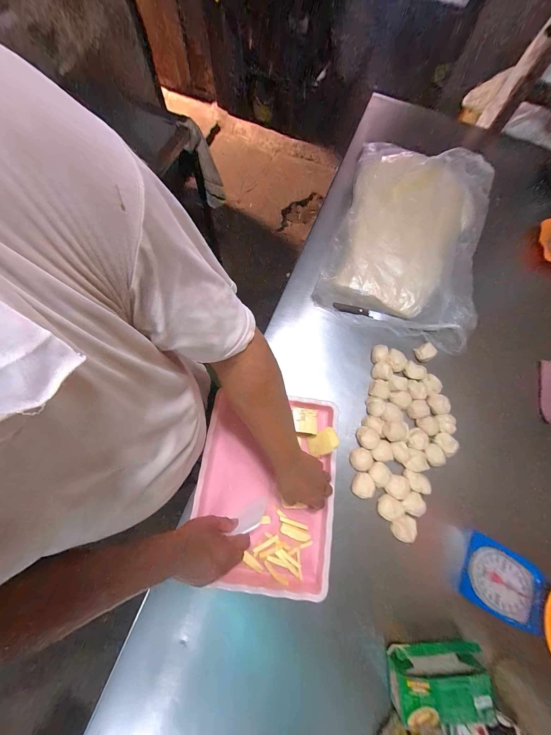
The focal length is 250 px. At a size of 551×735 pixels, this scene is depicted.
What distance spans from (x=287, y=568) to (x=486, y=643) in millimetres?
407

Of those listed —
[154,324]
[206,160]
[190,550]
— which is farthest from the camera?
[206,160]

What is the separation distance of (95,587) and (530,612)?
2.150ft

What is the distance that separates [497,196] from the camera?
778 mm

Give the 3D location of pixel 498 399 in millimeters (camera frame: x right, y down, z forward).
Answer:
(537, 77, 592)

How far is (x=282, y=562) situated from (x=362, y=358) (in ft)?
1.55

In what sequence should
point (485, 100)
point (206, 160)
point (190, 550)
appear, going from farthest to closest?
point (485, 100)
point (206, 160)
point (190, 550)

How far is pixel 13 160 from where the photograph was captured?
0.351 ft

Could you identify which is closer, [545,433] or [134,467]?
[134,467]

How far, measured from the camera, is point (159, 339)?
22.0cm

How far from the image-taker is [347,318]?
637 mm

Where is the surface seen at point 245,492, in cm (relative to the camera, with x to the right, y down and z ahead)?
(-6.5, 26.7, 52.4)

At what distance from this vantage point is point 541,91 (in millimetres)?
782

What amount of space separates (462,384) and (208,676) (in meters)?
0.99

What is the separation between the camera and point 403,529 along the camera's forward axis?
498mm

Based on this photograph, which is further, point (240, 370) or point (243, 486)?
point (243, 486)

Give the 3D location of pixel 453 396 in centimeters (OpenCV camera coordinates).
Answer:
(44.3, 7.3, 61.2)

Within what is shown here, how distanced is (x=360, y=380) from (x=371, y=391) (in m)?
0.04

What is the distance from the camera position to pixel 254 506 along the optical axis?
51.3 cm

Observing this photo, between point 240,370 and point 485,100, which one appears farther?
point 485,100

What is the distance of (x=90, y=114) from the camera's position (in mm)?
140

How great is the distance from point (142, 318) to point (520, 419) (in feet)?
2.62

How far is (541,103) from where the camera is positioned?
0.81m
